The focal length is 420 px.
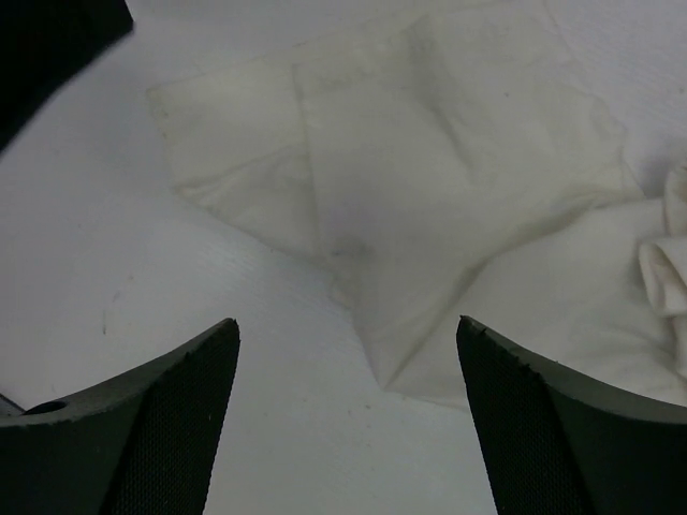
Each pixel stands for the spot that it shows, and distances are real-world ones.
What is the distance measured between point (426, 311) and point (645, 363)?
0.15 meters

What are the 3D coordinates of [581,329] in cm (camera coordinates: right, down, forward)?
(15.9, 4.6, 29.1)

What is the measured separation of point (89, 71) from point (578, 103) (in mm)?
360

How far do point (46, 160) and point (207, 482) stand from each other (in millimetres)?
345

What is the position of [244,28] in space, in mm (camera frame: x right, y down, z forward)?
(-78, -170, 301)

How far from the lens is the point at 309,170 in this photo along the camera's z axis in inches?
12.14

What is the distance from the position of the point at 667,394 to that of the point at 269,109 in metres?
0.34

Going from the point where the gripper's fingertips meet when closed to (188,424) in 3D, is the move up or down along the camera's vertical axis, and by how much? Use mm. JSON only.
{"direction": "down", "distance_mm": 20}

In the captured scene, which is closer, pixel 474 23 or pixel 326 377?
pixel 474 23

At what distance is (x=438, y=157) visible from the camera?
292 millimetres

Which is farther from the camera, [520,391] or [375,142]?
[375,142]

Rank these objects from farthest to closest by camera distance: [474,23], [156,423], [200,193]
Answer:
[200,193], [474,23], [156,423]

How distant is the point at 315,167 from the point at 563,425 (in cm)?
26.2

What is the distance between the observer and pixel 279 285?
12.82 inches

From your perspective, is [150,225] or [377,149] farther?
[150,225]

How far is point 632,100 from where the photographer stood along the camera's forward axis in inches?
10.48

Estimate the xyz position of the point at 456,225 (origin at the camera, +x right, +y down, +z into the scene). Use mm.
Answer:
(73, -27, 296)

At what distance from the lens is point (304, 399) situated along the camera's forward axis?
1.104ft

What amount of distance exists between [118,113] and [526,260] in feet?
1.07

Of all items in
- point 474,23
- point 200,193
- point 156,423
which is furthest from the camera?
point 200,193

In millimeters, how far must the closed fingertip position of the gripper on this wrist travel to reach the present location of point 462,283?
172

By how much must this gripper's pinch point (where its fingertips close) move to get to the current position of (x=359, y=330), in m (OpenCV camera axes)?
(0.007, 0.033, 0.171)

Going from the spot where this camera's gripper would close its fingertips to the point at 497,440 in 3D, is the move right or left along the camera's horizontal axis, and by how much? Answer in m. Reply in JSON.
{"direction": "right", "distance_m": 0.038}

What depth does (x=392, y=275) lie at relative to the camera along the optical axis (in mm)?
309

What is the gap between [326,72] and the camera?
0.971 ft

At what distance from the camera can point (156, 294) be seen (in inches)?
13.60

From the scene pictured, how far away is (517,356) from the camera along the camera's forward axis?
102 mm
